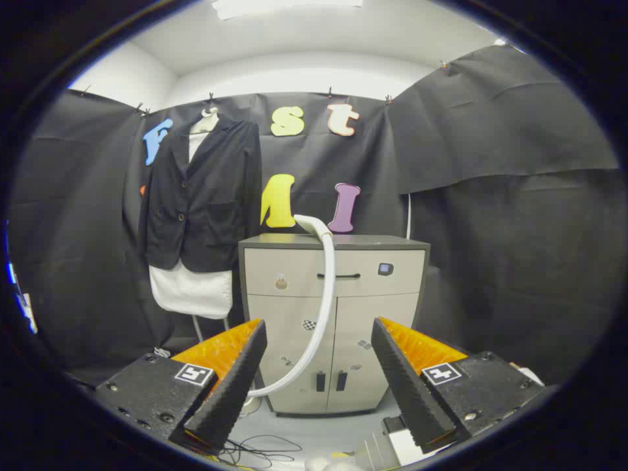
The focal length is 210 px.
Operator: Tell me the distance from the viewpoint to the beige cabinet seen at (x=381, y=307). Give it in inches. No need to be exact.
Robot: 23 in.
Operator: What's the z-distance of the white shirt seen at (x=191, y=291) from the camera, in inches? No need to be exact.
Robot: 22 in.
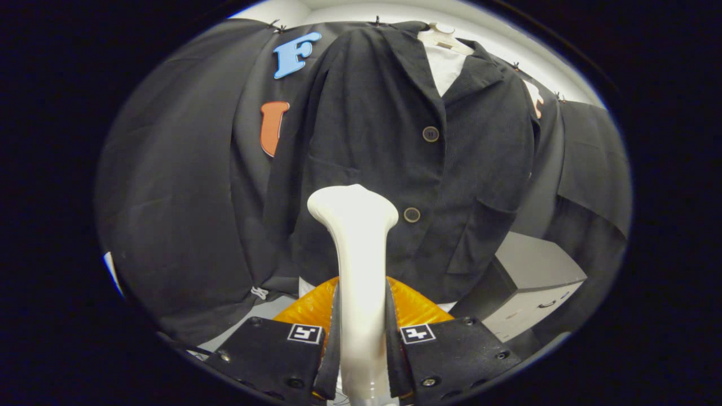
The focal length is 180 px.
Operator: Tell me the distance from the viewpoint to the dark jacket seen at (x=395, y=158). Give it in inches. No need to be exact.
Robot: 9 in.
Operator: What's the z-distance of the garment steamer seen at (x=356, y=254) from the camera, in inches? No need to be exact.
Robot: 5 in.
